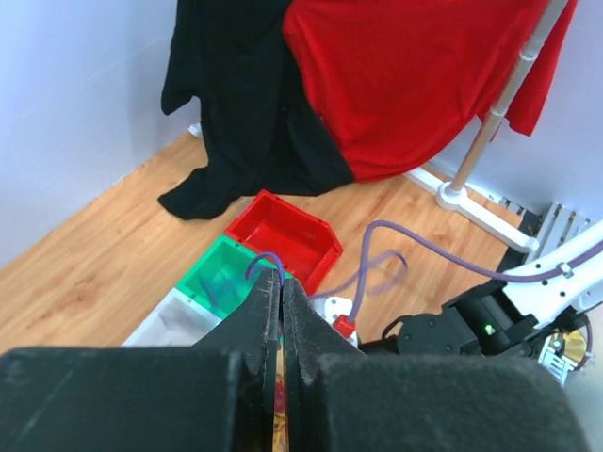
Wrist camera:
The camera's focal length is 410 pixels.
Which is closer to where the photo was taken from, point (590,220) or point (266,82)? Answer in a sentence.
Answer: Of point (590,220) and point (266,82), the shallower in depth is point (266,82).
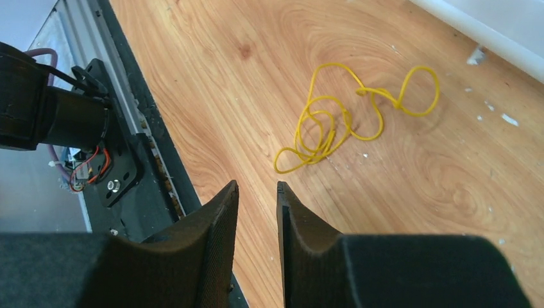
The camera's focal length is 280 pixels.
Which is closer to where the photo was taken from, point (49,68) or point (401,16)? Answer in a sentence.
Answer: Of point (49,68) and point (401,16), the shallower in depth is point (401,16).
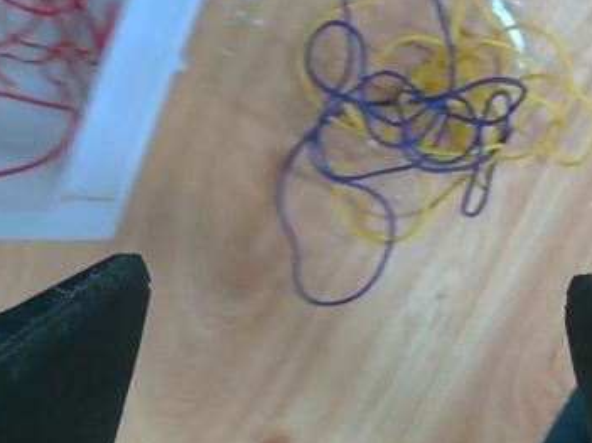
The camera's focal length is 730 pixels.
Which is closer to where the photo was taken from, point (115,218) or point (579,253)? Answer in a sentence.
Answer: Of point (115,218) and point (579,253), the shallower in depth is point (115,218).
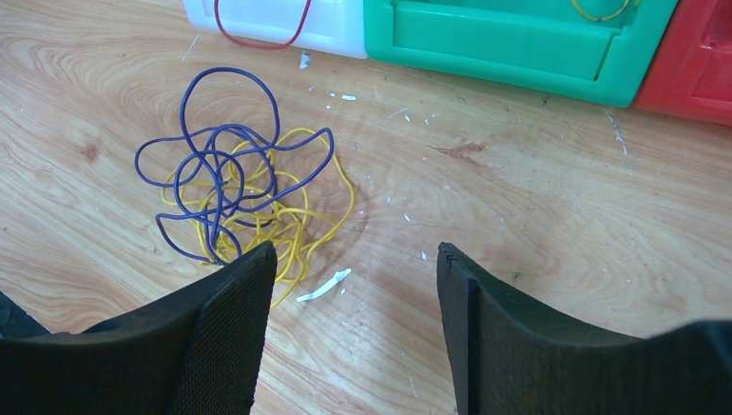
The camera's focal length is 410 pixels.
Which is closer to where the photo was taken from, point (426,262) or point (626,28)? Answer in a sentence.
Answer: Of point (426,262) and point (626,28), the shallower in depth is point (626,28).
